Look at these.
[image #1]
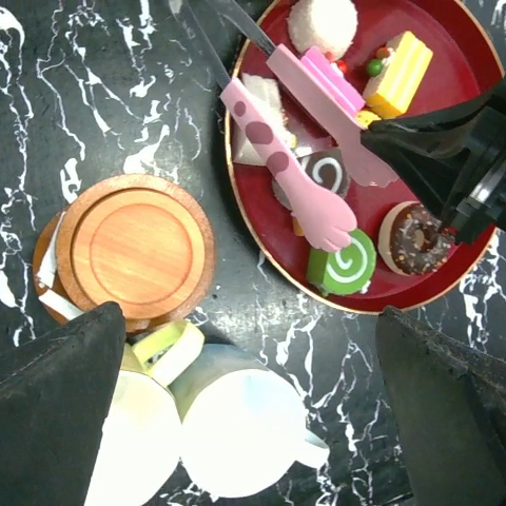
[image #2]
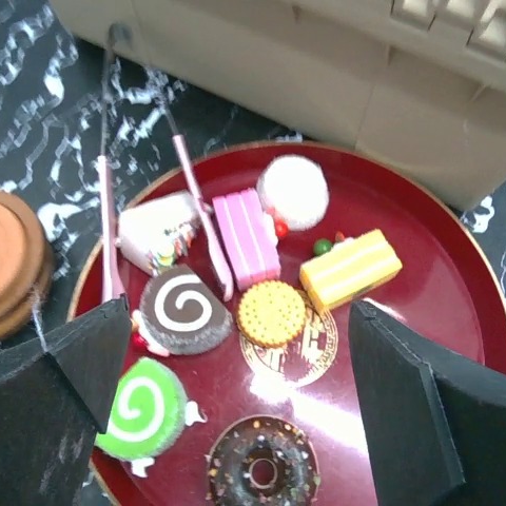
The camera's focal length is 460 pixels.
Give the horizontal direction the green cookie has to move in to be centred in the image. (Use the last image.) right
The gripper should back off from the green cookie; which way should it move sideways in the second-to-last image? left
